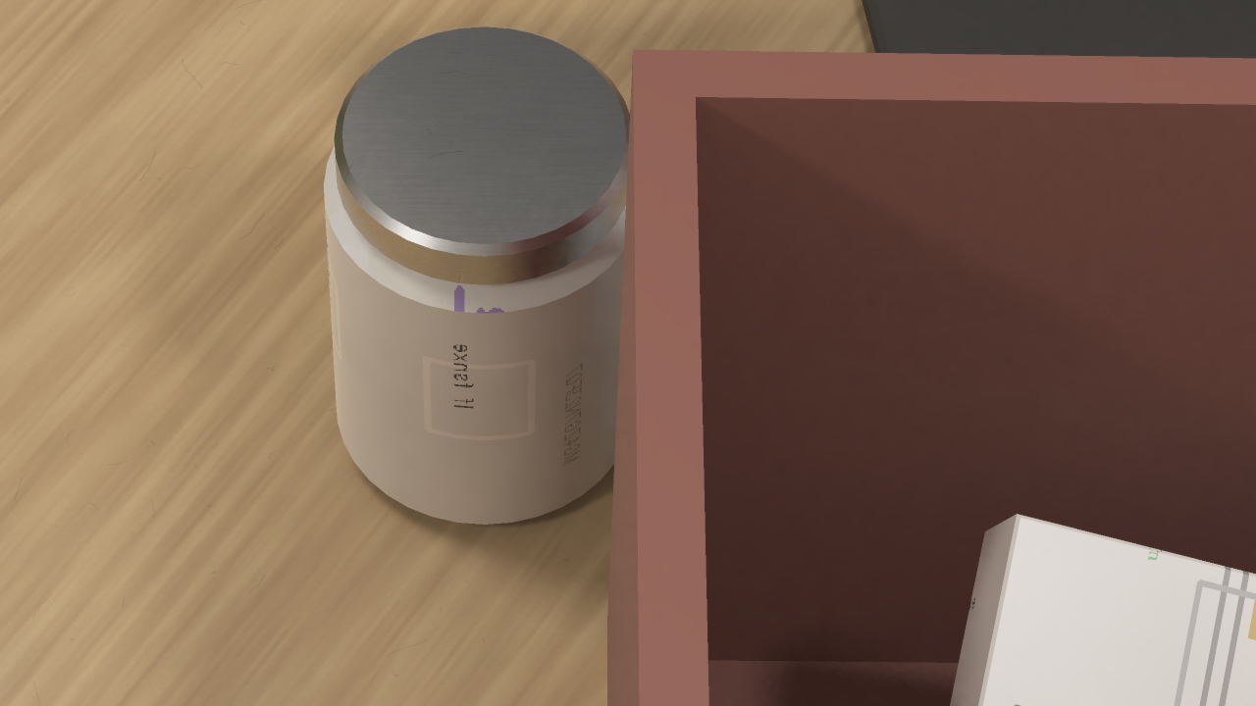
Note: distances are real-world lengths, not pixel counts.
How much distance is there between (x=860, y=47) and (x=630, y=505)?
34.6cm

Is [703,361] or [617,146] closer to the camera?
[703,361]

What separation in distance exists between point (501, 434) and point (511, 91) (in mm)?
87

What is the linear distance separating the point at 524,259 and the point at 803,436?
7.9 centimetres

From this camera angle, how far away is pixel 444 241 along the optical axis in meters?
0.884

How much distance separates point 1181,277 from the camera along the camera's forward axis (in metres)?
0.824

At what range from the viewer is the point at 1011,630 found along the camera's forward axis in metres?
0.818

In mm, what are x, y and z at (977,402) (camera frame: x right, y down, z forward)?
(80, 11, 860)

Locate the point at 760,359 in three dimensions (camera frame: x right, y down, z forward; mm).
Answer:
(30, 1, 847)

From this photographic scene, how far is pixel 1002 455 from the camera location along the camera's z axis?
34.54 inches

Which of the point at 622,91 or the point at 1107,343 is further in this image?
the point at 622,91

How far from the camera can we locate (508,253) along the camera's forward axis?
884 millimetres

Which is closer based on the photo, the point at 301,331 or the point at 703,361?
the point at 703,361

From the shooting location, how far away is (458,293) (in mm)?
895

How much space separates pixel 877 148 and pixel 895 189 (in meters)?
0.014

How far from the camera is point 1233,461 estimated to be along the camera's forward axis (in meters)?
0.880

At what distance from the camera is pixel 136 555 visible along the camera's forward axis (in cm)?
96.6

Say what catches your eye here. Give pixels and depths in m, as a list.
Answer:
- jar [479, 273]: 0.889 m
